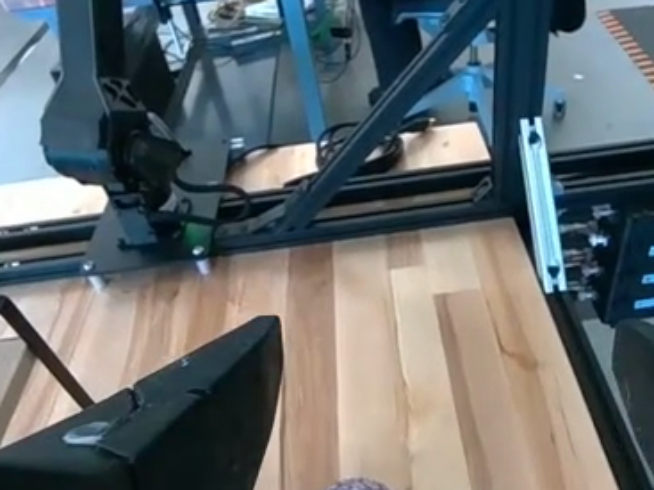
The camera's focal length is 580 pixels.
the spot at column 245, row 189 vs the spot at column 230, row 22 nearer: The spot at column 245, row 189.
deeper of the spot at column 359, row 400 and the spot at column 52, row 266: The spot at column 52, row 266.
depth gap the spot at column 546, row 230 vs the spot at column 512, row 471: 11.3cm.
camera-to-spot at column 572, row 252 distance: 60.2cm.
